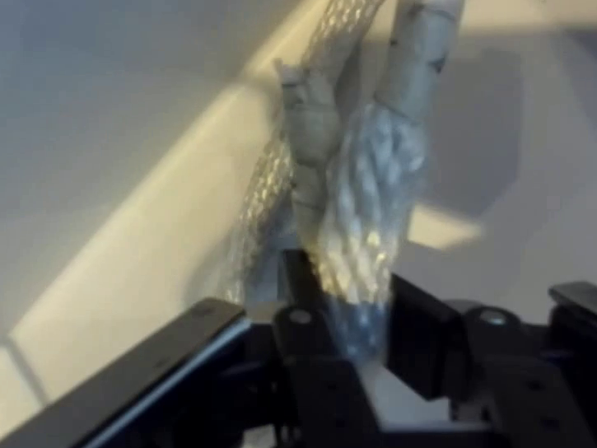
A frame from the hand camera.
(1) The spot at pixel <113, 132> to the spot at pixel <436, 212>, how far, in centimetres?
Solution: approx. 10.9 centimetres
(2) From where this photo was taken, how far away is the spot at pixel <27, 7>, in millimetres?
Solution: approx. 111 millimetres
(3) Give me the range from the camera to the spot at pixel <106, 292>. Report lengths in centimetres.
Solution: approx. 23.2 centimetres
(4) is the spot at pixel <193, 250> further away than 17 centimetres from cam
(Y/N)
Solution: Y
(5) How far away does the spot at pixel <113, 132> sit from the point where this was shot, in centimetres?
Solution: approx. 17.8 centimetres
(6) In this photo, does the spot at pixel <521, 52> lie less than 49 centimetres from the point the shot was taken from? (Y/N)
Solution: Y
